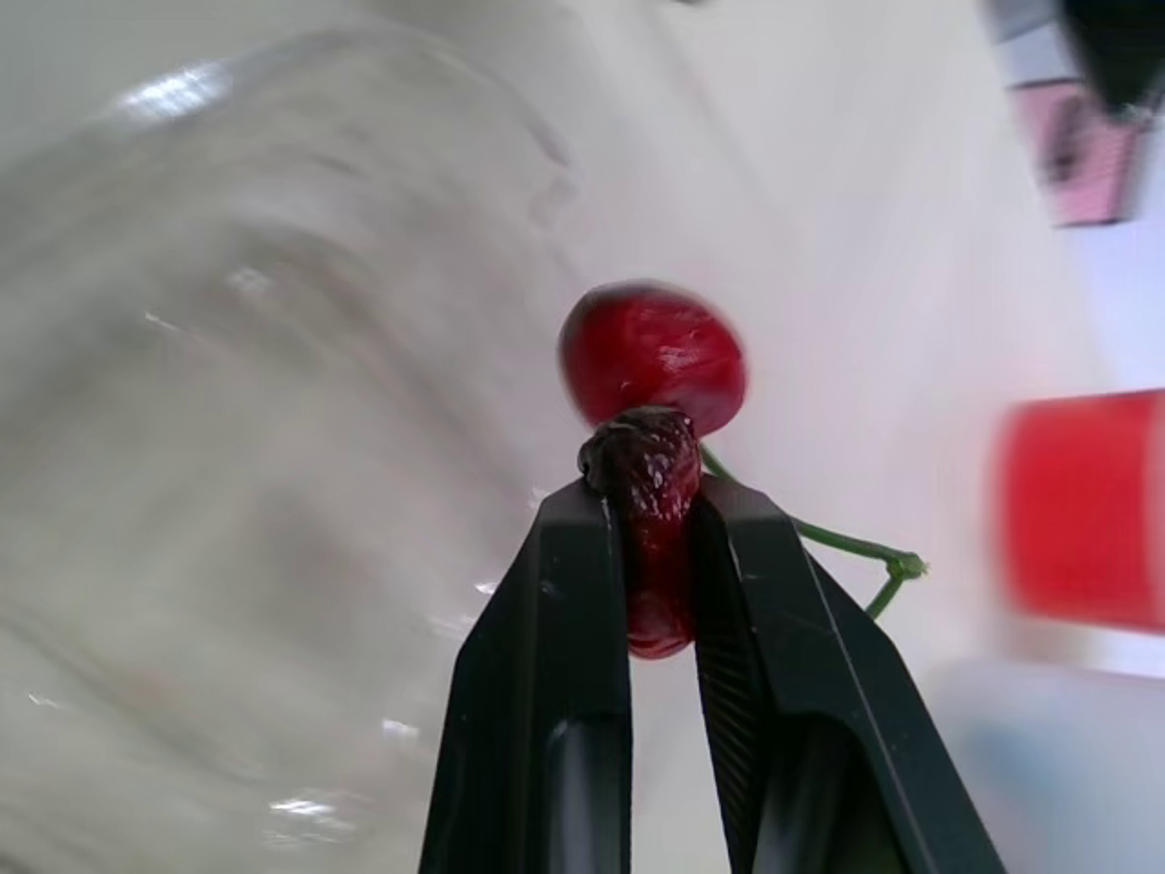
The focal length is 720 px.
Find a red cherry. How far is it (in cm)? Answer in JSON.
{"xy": [641, 345], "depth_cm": 9.7}
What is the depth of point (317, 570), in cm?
17.8
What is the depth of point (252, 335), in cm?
17.1
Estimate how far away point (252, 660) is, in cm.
16.7
